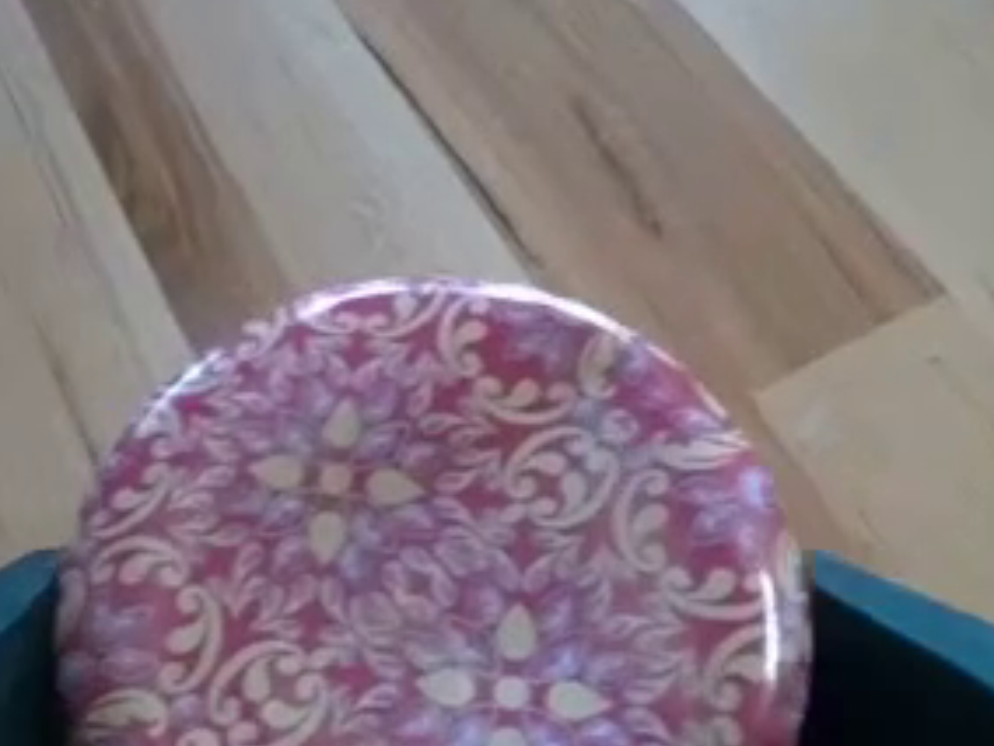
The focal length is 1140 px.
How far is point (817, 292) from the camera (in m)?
0.144
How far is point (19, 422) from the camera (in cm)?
15.1
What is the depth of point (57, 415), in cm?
15.1
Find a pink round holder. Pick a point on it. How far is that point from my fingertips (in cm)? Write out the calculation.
Where the fingertips would meet: at (445, 592), depth: about 10.9 cm
Pink round holder: at (432, 625), depth: about 9.0 cm
Forward = object depth - fingertip depth = 9.0 - 10.9 = -1.9 cm
Right of the fingertips: about -0.3 cm
Down from the fingertips: about -0.1 cm
Total distance = sqrt(forward^2 + right^2 + down^2) = sqrt((-1.9)^2 + (-0.3)^2 + (-0.1)^2) = 1.9 cm
